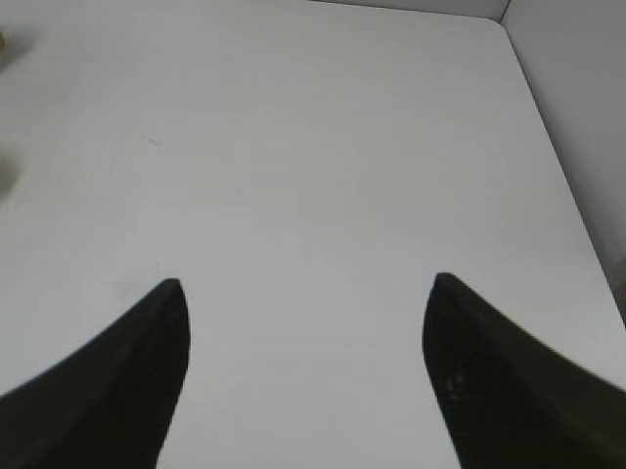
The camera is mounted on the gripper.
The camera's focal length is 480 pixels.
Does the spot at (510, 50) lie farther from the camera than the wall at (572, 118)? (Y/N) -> Y
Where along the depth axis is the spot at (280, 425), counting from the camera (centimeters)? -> 31.1
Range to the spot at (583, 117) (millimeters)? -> 459
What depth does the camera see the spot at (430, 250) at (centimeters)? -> 39.7
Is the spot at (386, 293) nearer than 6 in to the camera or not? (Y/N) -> N
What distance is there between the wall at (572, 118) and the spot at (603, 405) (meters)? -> 0.473
